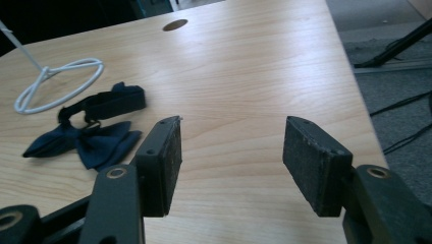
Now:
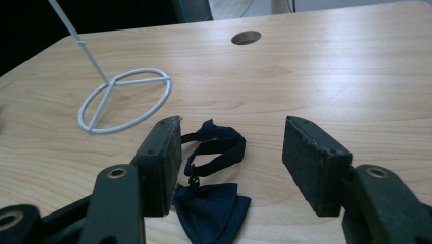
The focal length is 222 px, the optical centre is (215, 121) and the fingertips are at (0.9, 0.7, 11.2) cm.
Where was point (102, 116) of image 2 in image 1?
[38, 100]
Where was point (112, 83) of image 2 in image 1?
[45, 70]
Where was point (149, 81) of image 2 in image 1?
[81, 67]
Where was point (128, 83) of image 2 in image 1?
[61, 70]
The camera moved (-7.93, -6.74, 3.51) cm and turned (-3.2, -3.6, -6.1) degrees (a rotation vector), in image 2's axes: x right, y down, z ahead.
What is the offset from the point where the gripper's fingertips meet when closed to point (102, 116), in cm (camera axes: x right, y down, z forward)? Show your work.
Match in image 1: (38, 100)
Lens distortion: small
Without the rotation = (38, 100) rotated by (3.2, 3.6, 6.1) degrees = (62, 71)
Disparity in y = 71 - 116 = -45 px
Pixels from centre = 71 - 121 = -50 px
Depth = (focal length · move down - pixels from centre · move ahead) / disparity = (222 · (-6.74) - (-50) · 3.51) / (-45) = (-1496.28 - (-175.5)) / (-45) = -1320.78 / (-45) = 29.4 cm
Right of the camera = (x - centre x) · depth / focal length = (102 - 215) · 29.4 / 222 = -15.0 cm
Down from the camera = (y - centre y) · depth / focal length = (116 - 121) · 29.4 / 222 = -0.7 cm
From the fingertips = (right, down, depth) - fingertips = (-15.0, -0.7, 29.4) - (0.9, 0.7, 11.2) = (-15.9, -1.4, 18.2) cm
If I closed now, would that point be between the fingertips? no
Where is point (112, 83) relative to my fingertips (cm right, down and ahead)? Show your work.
Match in image 1: (45, 70)
Lens distortion: small
Without the rotation = (45, 70) rotated by (3.2, 3.6, 6.1) degrees = (70, 43)
Disparity in x = 70 - 112 = -42 px
Pixels from centre = 70 - 215 = -145 px
Depth = (focal length · move right - pixels from centre · move ahead) / disparity = (222 · (-7.93) - (-145) · 3.51) / (-42) = (-1760.46 - (-508.95)) / (-42) = -1251.51 / (-42) = 29.8 cm
Right of the camera = (x - centre x) · depth / focal length = (112 - 215) · 29.8 / 222 = -13.8 cm
Down from the camera = (y - centre y) · depth / focal length = (83 - 121) · 29.8 / 222 = -5.1 cm
From the fingertips = (right, down, depth) - fingertips = (-13.8, -5.1, 29.8) - (0.9, 0.7, 11.2) = (-14.7, -5.8, 18.6) cm
If I closed now, would that point be between the fingertips? no
